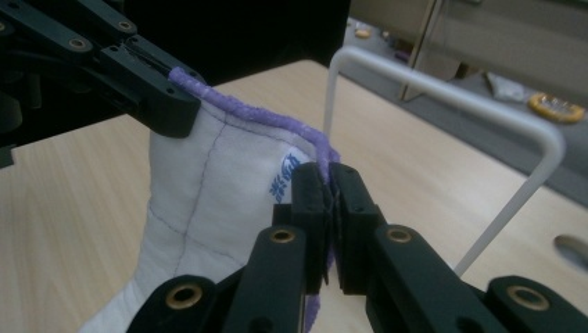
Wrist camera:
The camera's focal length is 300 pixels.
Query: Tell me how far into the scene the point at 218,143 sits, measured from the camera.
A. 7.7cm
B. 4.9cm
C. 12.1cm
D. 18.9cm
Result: C.
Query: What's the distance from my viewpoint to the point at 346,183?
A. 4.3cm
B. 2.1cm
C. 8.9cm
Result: C.
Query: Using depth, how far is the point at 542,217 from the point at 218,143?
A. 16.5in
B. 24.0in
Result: A.
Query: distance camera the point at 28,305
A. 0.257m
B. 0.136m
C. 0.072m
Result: A.
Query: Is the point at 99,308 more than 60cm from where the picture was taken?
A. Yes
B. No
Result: B.
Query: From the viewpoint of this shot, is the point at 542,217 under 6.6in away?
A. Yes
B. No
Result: B.
